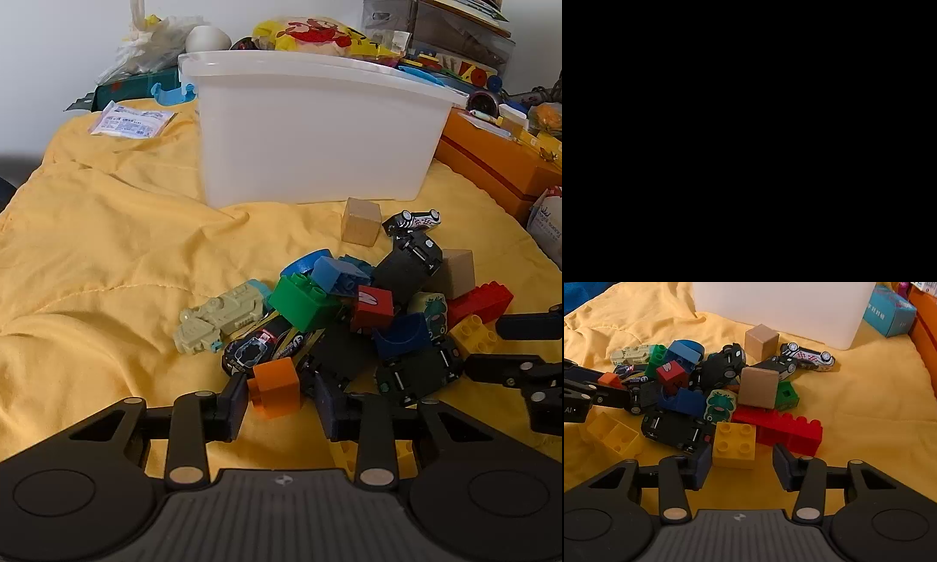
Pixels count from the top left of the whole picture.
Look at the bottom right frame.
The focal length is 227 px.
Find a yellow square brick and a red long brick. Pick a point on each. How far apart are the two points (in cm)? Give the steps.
Yellow square brick: at (735, 444), depth ≈ 16.7 cm
Red long brick: at (782, 430), depth ≈ 17.2 cm
Gap in the image plane ≈ 3.7 cm
Depth gap = 17.2 − 16.7 = 0.5 cm
Distance = √(gap in the image plane² + depth gap²) = √(3.7² + 0.5²) = 3.7 cm
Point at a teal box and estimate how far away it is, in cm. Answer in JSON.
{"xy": [888, 310], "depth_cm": 31.6}
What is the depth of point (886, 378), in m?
0.249
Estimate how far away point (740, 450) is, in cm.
16.1
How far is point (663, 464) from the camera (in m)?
0.087
